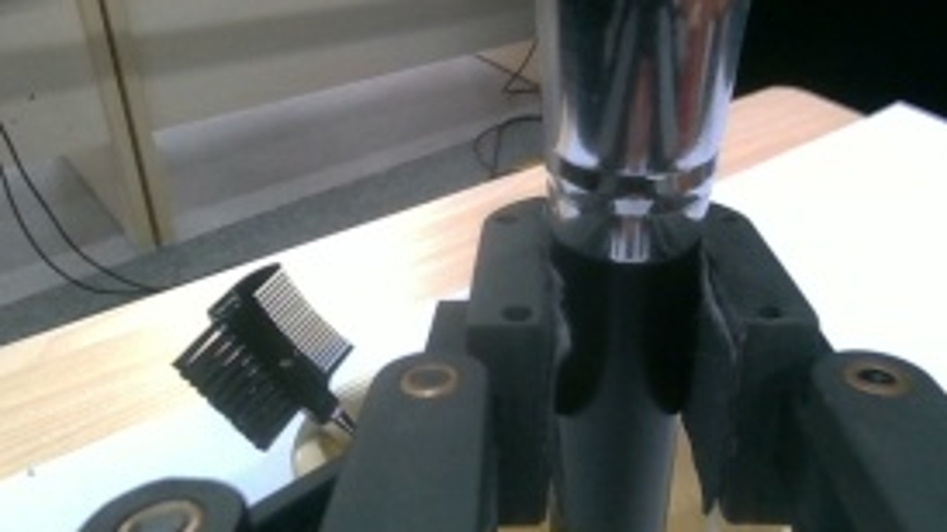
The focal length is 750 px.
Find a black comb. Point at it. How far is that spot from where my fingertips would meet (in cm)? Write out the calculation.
Where the fingertips would meet: at (604, 263), depth ≈ 11.4 cm
Black comb: at (267, 354), depth ≈ 13.0 cm
Ahead = object depth − fingertip depth = 13.0 − 11.4 = 1.6 cm
Right of the fingertips ≈ -5.7 cm
Down from the fingertips ≈ 1.7 cm
Straight-line distance = √(ahead² + right² + down²) = √(1.6² + (-5.7)² + 1.7²) = 6.2 cm
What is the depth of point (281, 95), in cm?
145.1
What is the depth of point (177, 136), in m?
1.524
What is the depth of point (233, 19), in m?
1.313
